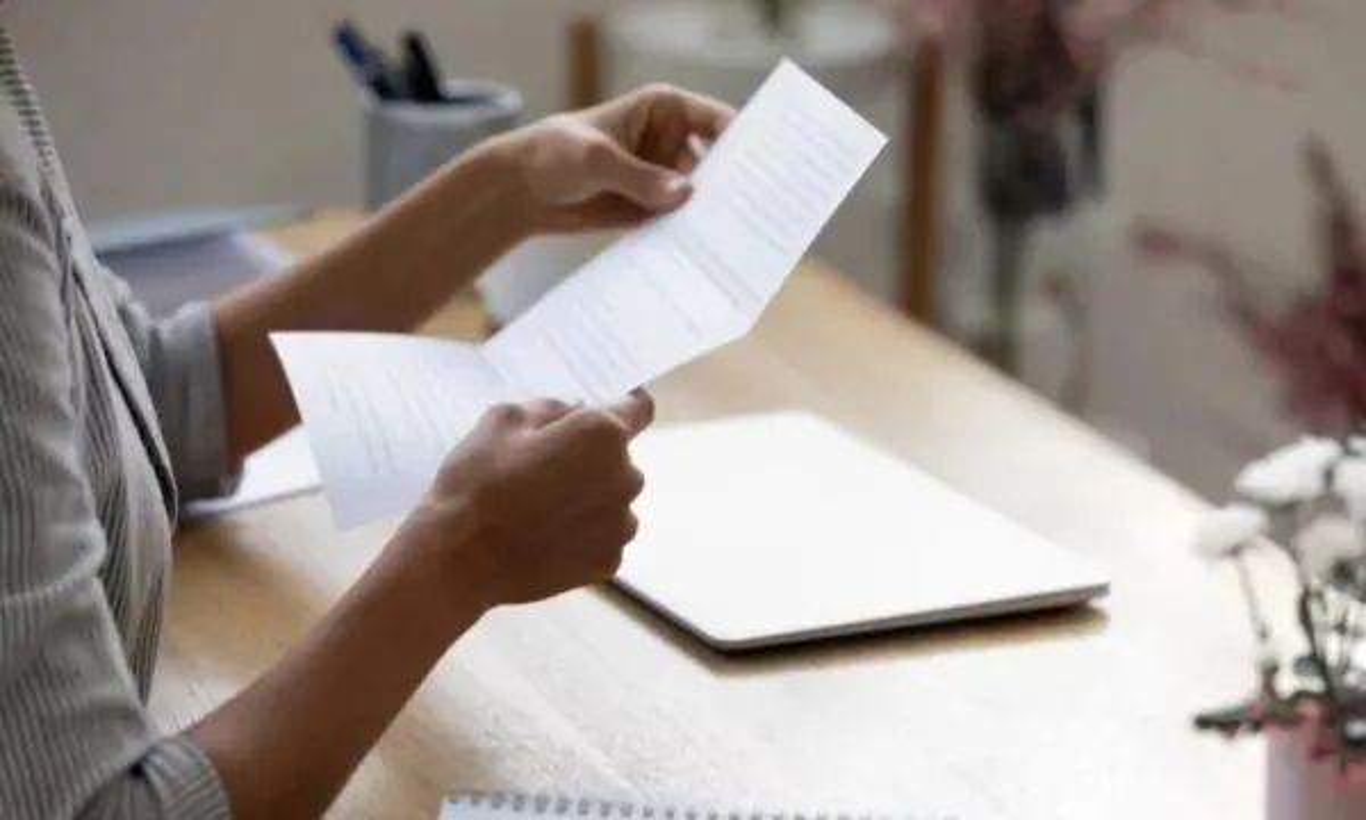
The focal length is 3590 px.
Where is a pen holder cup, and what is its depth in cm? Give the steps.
Position in the image: (429, 133)
Edges: (365, 167), (515, 89)
Apparent size = √((515 − 365)² + (167 − 89)²) = 169 px
Real size ≈ 10.3 cm
Distance = focal length × real size ÷ apparent size = 3590 × 10.3 ÷ 169 = 218.8 cm
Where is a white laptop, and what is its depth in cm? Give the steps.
Position in the image: (823, 538)
Edges: (636, 506), (1105, 579)
Apparent size = √((1105 − 636)² + (579 − 506)²) = 475 px
Real size ≈ 22.8 cm
Distance = focal length × real size ÷ apparent size = 3590 × 22.8 ÷ 475 = 172.3 cm
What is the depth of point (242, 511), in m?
1.817
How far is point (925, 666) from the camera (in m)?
1.628
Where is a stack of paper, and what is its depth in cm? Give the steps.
Position in the image: (593, 308)
Edges: (319, 468), (884, 140)
Apparent size = √((884 − 319)² + (468 − 140)²) = 653 px
Real size ≈ 30.1 cm
Distance = focal length × real size ÷ apparent size = 3590 × 30.1 ÷ 653 = 165.5 cm
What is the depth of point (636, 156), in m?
1.792
